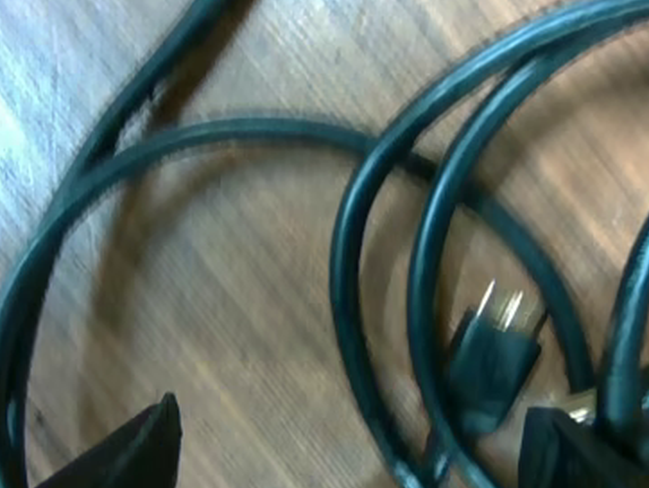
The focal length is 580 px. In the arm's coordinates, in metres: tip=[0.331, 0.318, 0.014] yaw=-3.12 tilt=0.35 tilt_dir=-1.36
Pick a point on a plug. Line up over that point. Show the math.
Plug: at (493, 350)
Going straight down, the gripper lands at: (365, 387)
Gap right in the image ≈ 0.025 m
Gap up in the image ≈ 0.009 m
Image right, in the arm's axes = (cos(yaw), sin(yaw)) = (cos(-3.12), sin(-3.12)) = (-1.000, -0.022)
Image up, in the arm's axes = (-sin(yaw), cos(yaw)) = (0.022, -1.000)
Move = gap right · image right + gap up · image up = 0.025 · (-1.000, -0.022) + 0.009 · (0.022, -1.000) = (-0.025, -0.010) m
Target = tip + move = (0.331, 0.318) + (-0.025, -0.010) = (0.306, 0.308) m
Length of the move = √((-0.025)² + (-0.010)²) = 0.027 m
Lined up before moving (within 0.02 m)? 0.027 ≥ 0.02, so no
